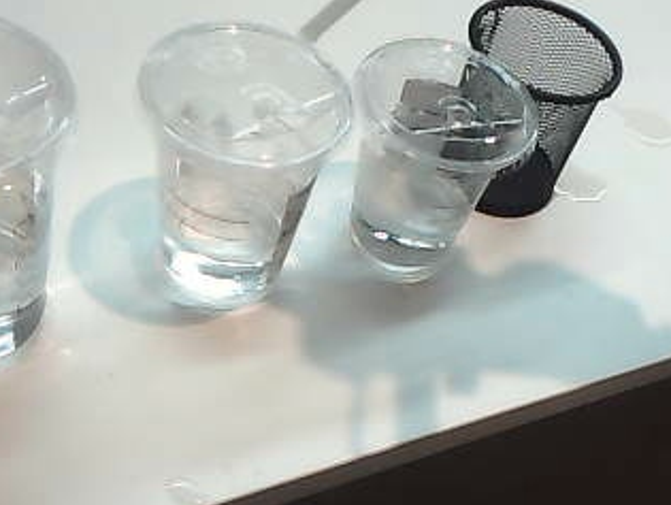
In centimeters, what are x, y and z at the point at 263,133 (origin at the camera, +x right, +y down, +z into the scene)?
(-3.2, -5.3, 43.2)

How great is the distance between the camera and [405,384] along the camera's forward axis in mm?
503

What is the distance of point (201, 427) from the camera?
46.3 cm

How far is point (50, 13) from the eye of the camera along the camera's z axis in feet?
2.065

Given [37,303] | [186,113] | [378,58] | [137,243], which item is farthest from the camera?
[137,243]

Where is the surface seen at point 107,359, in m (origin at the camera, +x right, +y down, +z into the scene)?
(-0.112, 0.052, 0.478)

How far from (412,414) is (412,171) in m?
0.124

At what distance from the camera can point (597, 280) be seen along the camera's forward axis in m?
0.578

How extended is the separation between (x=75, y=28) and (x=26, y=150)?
11.23 inches

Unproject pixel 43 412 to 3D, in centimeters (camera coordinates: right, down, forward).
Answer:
(-13.5, 7.4, 45.4)

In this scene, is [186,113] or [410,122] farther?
[410,122]

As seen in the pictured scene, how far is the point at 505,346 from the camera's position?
1.744ft

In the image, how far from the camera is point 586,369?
53.3 cm

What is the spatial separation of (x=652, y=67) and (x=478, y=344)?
12.64 inches

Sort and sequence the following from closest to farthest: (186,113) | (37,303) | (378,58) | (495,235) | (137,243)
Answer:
(186,113)
(37,303)
(378,58)
(137,243)
(495,235)

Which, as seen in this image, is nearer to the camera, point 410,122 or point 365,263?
point 410,122

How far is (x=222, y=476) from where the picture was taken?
450mm

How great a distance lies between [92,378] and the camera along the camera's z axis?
0.469m

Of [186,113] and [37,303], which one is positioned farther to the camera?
[37,303]

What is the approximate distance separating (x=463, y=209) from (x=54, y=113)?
0.222m

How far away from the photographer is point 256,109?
0.438m

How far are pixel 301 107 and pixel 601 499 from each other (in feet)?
3.079

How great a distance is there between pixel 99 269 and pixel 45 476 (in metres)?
0.119
